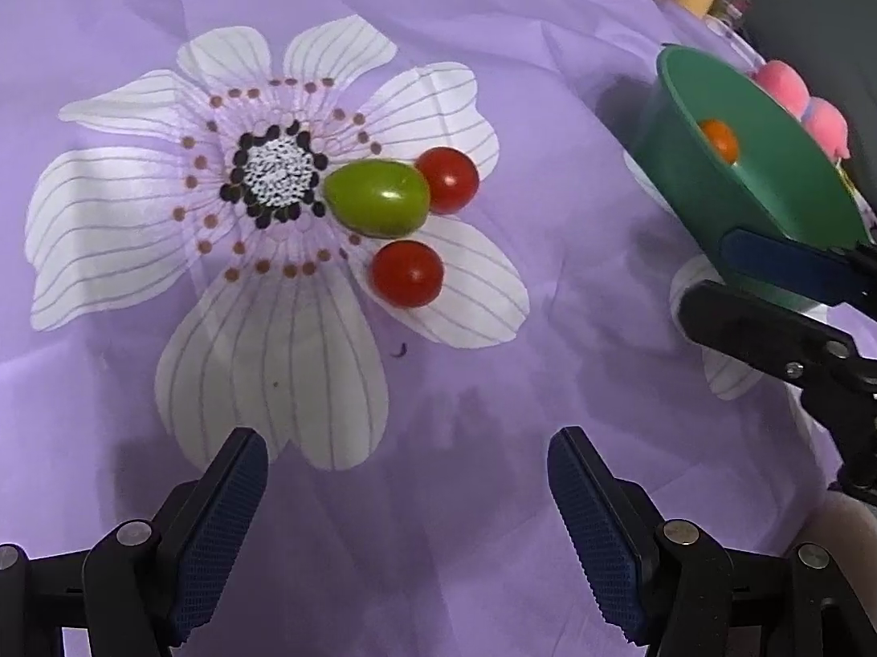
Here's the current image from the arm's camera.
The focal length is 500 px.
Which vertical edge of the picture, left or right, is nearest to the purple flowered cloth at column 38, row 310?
Left.
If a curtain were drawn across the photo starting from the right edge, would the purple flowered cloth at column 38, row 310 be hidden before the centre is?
No.
